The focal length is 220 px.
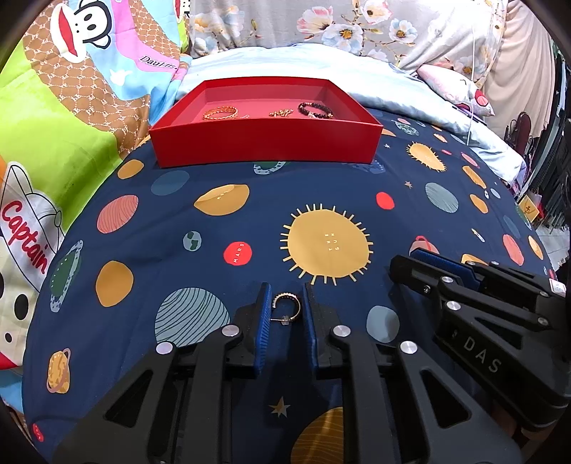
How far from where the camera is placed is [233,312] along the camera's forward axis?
11.9 cm

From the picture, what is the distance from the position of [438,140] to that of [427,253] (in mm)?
351

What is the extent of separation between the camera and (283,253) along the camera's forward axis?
149 millimetres

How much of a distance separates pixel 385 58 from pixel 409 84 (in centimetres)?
31.3

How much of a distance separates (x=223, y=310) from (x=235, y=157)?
0.15 meters

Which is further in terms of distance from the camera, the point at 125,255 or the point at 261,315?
the point at 125,255

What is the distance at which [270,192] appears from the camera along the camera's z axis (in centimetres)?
18.7

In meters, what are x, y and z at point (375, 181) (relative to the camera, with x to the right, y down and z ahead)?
(0.092, -0.052, 0.207)

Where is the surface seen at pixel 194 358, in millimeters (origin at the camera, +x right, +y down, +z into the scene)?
(-34, 47, 67)

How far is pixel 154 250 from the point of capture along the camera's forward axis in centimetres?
14.0

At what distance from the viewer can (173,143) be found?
0.19 metres

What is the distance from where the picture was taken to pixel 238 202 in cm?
17.6

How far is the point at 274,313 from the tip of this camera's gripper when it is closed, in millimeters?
16

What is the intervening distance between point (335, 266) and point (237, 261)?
0.216 ft

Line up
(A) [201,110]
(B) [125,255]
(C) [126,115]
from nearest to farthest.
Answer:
(B) [125,255]
(C) [126,115]
(A) [201,110]

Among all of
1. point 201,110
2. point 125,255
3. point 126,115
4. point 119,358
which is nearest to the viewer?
point 119,358

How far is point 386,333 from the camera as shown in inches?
4.47

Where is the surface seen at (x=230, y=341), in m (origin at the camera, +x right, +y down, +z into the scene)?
(-0.020, 0.040, 0.071)

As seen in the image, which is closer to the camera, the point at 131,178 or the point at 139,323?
the point at 139,323

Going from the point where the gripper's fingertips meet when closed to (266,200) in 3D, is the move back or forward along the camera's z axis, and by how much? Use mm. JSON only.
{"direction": "forward", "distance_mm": 51}

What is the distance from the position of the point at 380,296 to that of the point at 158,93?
0.45 meters

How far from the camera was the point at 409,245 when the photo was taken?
0.523ft

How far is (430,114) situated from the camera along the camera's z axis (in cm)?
38.9

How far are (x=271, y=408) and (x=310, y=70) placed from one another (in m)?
0.68

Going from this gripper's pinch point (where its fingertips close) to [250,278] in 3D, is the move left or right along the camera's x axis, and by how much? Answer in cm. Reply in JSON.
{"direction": "left", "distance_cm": 2.2}

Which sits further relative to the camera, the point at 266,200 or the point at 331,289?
the point at 266,200

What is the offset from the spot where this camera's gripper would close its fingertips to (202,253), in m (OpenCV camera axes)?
(-0.057, -0.021, 0.013)
